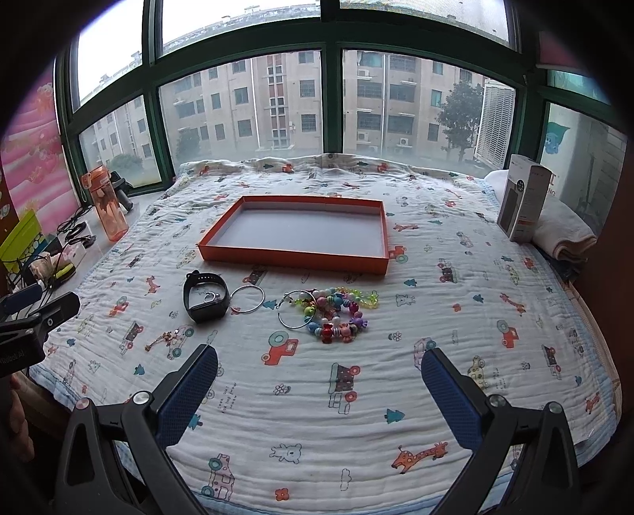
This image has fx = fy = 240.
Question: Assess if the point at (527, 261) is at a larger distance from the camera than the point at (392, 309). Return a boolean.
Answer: True

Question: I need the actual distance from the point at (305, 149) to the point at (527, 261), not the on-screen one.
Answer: 663 mm.

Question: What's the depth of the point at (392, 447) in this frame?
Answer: 168 mm.

